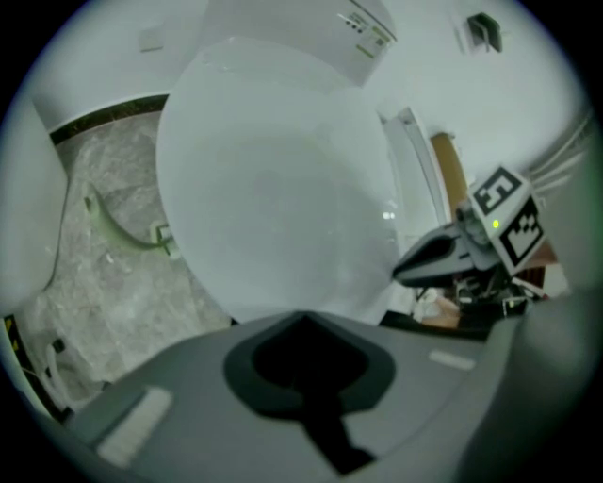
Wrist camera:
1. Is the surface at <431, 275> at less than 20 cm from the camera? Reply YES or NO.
YES
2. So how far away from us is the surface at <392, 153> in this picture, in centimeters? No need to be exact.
The surface at <392, 153> sits about 58 cm away.
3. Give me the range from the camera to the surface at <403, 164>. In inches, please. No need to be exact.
Around 22 in.
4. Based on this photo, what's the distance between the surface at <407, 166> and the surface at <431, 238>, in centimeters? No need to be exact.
roughly 62 cm
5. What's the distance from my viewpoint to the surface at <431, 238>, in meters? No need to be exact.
Maybe 0.15 m.
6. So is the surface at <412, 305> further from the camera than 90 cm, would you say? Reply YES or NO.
YES
